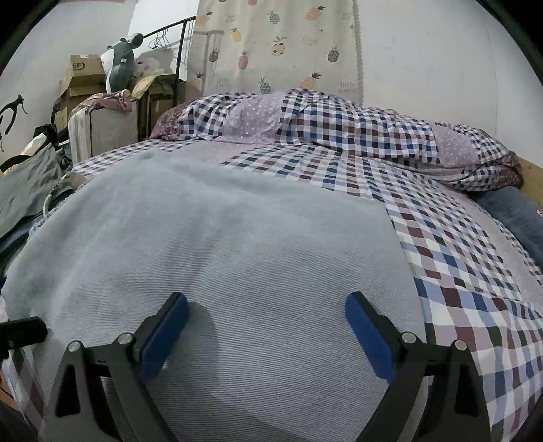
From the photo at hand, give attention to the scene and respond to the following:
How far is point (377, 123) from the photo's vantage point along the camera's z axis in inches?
25.20

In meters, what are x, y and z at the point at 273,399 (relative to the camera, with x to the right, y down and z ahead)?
(0.002, 0.069, 0.070)

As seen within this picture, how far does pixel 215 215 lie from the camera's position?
15.3 cm

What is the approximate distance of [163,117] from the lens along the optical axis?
2.621 ft

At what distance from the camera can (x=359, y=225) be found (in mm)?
169

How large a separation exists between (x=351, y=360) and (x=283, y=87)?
4.529 feet

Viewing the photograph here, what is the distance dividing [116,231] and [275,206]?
0.129 metres

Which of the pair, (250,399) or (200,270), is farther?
(200,270)

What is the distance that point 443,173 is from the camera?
60.5 centimetres

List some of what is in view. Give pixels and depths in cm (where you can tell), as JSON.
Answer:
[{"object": "rumpled checked duvet", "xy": [339, 129], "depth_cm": 68.6}, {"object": "pale grey-blue knit garment", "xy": [221, 238], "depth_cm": 13.8}, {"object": "suitcase", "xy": [102, 133], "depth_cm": 78.0}, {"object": "checked bedsheet", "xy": [458, 272]}]

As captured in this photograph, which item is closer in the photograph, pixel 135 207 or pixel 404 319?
pixel 404 319

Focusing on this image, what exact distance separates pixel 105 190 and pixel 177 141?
2.446 feet

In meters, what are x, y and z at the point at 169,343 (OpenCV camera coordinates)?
(-0.043, 0.047, 0.076)

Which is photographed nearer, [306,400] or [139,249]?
[306,400]

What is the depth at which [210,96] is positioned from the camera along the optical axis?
79.9 cm

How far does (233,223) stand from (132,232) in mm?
75

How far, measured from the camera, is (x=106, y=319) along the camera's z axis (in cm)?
8.1

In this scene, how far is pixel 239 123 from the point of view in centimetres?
73.7
